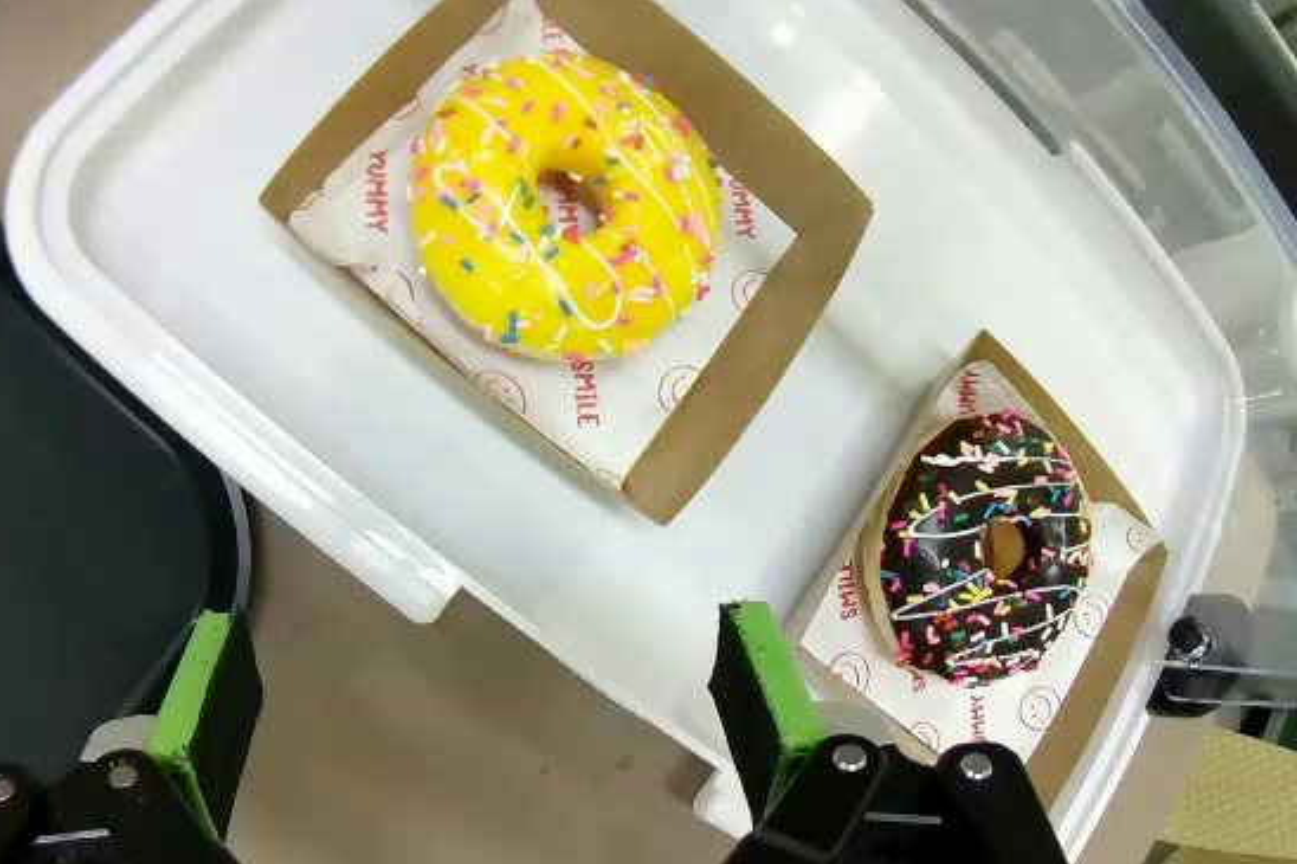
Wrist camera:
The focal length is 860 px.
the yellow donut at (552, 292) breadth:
8.8 cm
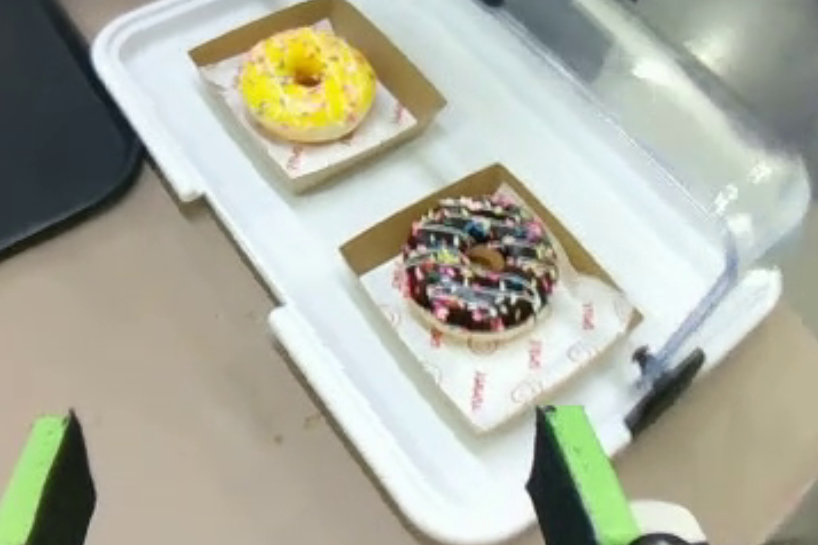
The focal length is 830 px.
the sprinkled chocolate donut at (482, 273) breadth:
9.1 cm
